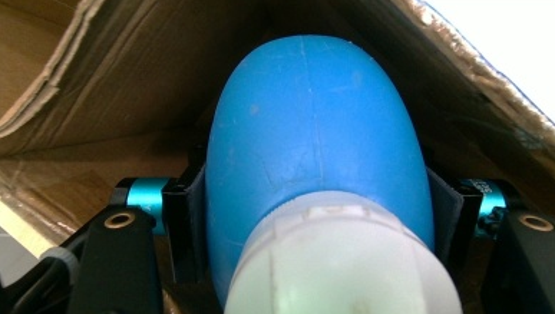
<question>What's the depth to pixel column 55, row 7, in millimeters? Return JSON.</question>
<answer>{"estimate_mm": 180}</answer>
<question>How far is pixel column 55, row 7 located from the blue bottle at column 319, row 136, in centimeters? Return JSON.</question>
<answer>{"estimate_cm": 19.3}</answer>
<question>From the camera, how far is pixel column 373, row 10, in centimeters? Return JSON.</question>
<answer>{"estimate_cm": 7.9}</answer>
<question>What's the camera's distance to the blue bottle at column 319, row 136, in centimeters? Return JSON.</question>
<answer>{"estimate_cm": 7.5}</answer>
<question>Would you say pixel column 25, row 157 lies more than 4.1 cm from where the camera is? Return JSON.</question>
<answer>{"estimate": true}</answer>
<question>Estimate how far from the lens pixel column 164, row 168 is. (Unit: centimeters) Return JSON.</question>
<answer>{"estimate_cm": 14.6}</answer>
